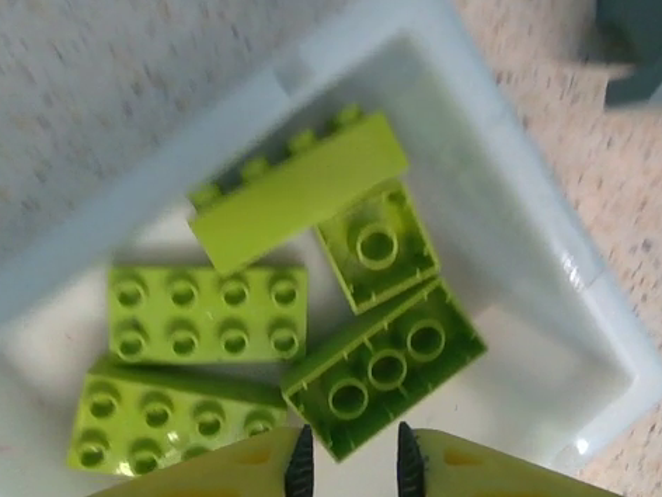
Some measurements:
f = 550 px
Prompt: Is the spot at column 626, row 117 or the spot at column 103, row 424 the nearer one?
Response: spot at column 103, row 424

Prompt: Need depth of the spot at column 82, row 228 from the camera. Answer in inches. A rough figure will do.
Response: 5

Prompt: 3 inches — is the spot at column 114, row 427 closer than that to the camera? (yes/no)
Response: no

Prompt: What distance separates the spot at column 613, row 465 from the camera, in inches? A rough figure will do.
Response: 9

